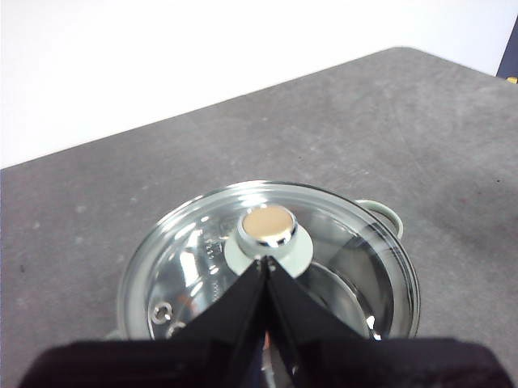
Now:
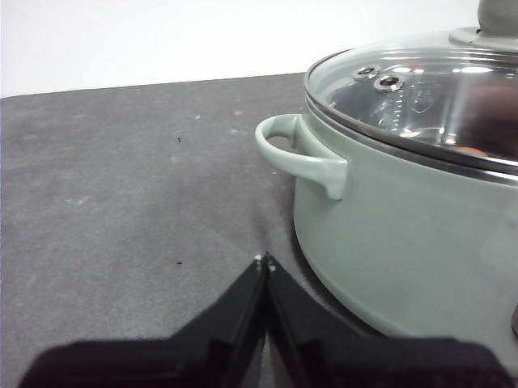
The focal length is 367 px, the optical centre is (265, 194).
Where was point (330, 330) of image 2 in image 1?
on the gripper
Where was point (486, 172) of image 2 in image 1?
out of view
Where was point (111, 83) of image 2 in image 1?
out of view
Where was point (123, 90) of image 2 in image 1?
out of view
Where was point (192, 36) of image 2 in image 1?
[9, 126]
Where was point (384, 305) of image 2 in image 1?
out of view
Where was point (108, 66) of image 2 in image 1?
out of view
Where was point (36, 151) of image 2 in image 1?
out of view
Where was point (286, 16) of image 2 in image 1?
[111, 85]
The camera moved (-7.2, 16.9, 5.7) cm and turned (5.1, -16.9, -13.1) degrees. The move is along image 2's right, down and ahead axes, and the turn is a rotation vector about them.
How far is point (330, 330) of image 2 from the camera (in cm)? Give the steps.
In image 1: it moves with the camera, so can't triangulate
Estimated depth ≈ 8.2 cm
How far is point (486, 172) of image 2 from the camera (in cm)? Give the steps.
In image 1: out of view, so can't triangulate
Estimated depth ≈ 15.2 cm
